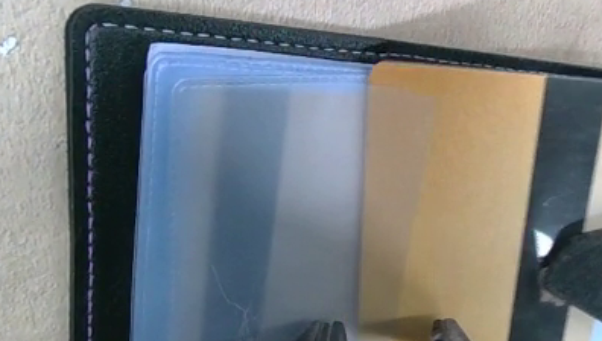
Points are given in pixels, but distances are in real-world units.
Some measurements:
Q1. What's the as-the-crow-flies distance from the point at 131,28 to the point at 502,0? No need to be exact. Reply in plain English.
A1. Straight line: 0.08 m.

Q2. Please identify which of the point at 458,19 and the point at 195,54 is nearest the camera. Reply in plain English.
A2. Going with the point at 195,54.

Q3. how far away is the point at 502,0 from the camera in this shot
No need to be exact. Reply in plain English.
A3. Estimated at 0.14 m.

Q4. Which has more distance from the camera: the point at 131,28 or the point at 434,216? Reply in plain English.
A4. That would be the point at 434,216.

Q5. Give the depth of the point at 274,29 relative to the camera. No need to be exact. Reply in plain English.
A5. Roughly 0.13 m from the viewpoint.

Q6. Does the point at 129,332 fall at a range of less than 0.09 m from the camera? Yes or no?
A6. No.

